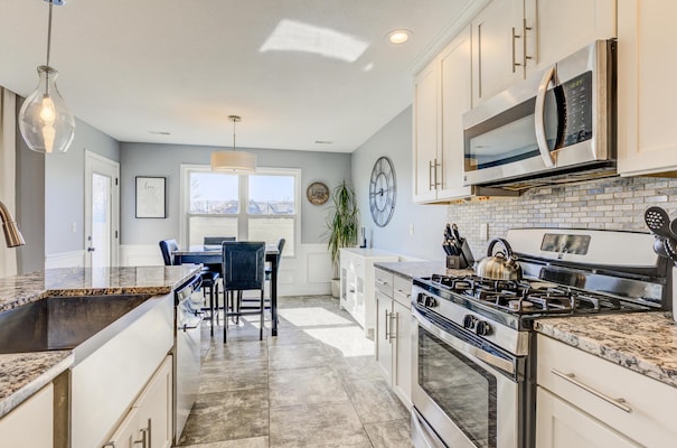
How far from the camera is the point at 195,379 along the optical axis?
2326mm

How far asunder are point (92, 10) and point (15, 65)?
1.33 meters

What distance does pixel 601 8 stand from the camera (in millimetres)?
1215

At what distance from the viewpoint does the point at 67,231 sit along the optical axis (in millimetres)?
4157

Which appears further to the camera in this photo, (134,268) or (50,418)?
(134,268)

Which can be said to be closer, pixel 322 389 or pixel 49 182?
pixel 322 389

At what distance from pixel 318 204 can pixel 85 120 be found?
3287mm

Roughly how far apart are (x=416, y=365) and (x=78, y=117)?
14.9 feet

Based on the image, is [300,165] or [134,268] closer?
[134,268]

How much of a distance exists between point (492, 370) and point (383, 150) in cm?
351

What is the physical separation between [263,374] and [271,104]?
99.6 inches

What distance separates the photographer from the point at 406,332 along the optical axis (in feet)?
7.14

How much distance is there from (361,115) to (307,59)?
57.5 inches

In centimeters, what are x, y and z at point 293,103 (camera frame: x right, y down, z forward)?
(-45, -121, 361)

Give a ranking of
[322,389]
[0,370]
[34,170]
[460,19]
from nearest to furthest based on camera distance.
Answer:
[0,370], [460,19], [322,389], [34,170]

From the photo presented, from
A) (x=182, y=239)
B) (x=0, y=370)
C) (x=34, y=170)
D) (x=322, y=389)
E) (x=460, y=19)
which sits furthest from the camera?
(x=182, y=239)

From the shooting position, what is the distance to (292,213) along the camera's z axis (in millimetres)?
5970

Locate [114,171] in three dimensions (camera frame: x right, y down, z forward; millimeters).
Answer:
(-3227, -750, 5220)

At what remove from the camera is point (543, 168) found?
4.66ft

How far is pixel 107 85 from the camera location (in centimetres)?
320

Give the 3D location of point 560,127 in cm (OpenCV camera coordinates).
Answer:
(83, -36, 134)

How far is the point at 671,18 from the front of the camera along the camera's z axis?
3.34 feet

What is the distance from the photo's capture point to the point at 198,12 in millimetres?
2066
